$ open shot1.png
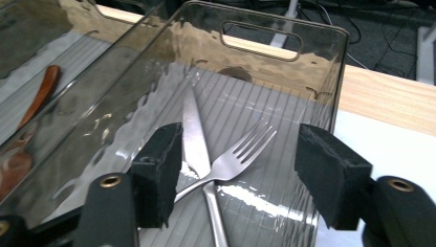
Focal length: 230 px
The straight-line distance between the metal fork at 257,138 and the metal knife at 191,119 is 2.7 inches.
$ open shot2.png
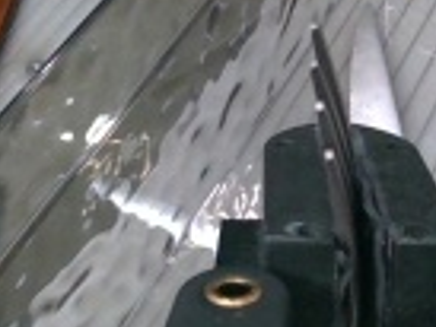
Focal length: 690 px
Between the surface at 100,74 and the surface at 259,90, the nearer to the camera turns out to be the surface at 100,74.
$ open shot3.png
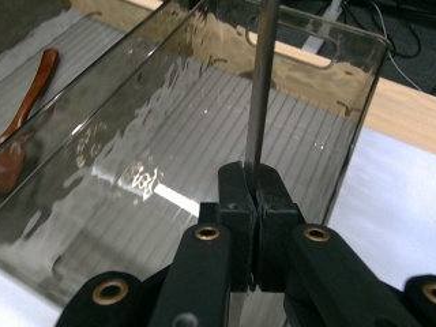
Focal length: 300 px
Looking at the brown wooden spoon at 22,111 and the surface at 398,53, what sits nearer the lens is the brown wooden spoon at 22,111.
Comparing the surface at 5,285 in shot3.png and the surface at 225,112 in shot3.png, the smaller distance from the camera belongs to the surface at 5,285 in shot3.png.
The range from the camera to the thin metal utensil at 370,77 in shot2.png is 10.5 inches.
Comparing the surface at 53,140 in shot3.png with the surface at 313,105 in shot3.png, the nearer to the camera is the surface at 53,140 in shot3.png.
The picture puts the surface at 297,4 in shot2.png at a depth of 10.4 inches.
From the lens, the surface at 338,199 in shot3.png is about 9.5 inches away.
